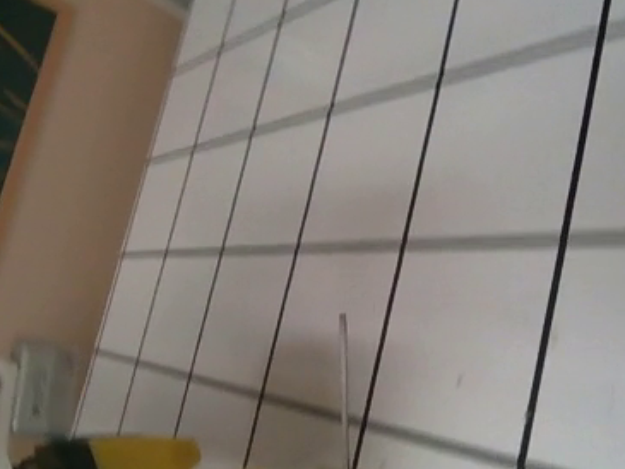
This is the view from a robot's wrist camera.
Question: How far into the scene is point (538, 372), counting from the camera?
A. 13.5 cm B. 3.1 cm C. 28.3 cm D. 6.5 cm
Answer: C. 28.3 cm

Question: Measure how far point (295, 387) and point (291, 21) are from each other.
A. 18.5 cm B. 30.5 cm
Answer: B. 30.5 cm

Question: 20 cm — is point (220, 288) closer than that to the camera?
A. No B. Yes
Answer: A. No

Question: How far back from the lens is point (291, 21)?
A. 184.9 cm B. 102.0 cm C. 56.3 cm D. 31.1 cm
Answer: C. 56.3 cm

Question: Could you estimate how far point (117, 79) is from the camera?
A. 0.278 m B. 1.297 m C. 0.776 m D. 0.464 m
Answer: C. 0.776 m

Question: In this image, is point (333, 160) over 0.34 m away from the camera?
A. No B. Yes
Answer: B. Yes

